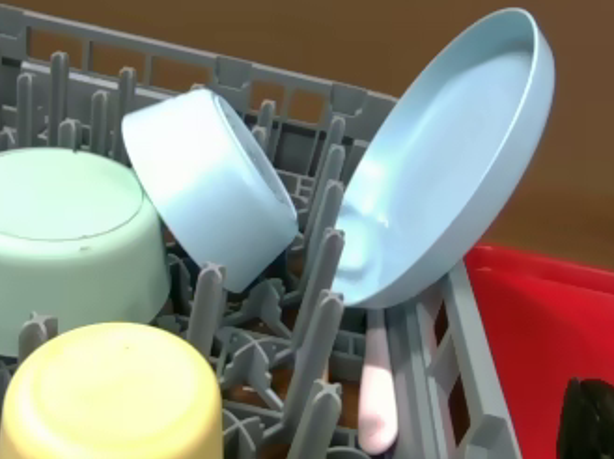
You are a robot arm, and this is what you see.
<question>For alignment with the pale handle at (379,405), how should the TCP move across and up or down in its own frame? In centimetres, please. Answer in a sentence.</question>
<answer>The alignment correction needed for the pale handle at (379,405) in the gripper's own frame is 5.1 cm to the right and 14.4 cm down.</answer>
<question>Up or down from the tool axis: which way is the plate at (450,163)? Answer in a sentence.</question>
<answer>In the gripper's own frame, the vertical direction toward the plate at (450,163) is down.</answer>
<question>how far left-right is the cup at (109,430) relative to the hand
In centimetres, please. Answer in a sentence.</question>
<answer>Relative to the jaws, the side-to-side position of the cup at (109,430) is 4.0 cm to the left.</answer>
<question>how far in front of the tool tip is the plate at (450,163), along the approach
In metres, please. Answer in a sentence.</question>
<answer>Measured along the approach axis, the fingertips are short of the plate at (450,163) by 0.253 m.</answer>
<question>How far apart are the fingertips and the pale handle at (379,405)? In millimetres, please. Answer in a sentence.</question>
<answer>The distance separating the pale handle at (379,405) from the fingertips is 211 mm.</answer>
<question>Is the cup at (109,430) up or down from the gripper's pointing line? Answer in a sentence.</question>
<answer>In the tool frame, pointing straight at the cup at (109,430) requires the gripper to move down.</answer>
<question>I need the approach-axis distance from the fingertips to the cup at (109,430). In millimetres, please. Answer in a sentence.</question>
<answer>The approach depth from the fingertips to the cup at (109,430) is about 38 mm.</answer>
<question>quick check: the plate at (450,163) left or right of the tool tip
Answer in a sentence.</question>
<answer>Relative to the gripper, the plate at (450,163) is on the right.</answer>
